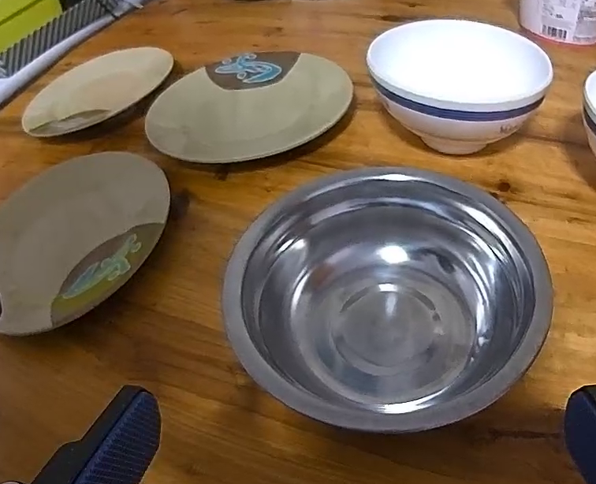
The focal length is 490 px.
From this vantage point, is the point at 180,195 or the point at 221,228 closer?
the point at 221,228

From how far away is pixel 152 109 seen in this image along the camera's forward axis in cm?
34.6

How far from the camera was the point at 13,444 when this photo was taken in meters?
0.20

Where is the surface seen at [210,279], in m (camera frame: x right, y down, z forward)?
(-0.046, 0.019, 0.251)

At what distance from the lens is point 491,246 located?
0.655 feet

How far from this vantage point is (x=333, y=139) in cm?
31.9

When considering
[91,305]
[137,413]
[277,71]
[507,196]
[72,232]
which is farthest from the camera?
[277,71]

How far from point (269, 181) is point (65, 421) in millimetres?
182

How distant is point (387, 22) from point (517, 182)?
0.27 metres

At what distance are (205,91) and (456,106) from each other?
21.2 cm

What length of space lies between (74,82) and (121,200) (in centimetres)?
21.7

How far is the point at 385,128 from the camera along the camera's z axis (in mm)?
322

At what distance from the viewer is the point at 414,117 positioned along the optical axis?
0.842ft

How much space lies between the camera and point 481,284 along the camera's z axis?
20.3 cm

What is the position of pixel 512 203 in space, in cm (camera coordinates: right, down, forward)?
(12.2, -2.2, 25.7)

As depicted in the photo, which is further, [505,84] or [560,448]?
[505,84]

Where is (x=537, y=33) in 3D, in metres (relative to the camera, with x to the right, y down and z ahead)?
(0.232, -0.211, 0.408)

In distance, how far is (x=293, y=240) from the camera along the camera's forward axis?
0.722ft

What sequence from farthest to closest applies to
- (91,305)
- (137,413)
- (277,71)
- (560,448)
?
1. (277,71)
2. (91,305)
3. (560,448)
4. (137,413)

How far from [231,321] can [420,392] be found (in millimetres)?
82

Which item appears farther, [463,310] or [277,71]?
[277,71]

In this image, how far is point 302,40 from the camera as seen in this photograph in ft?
1.45

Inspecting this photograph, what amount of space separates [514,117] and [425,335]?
129 millimetres
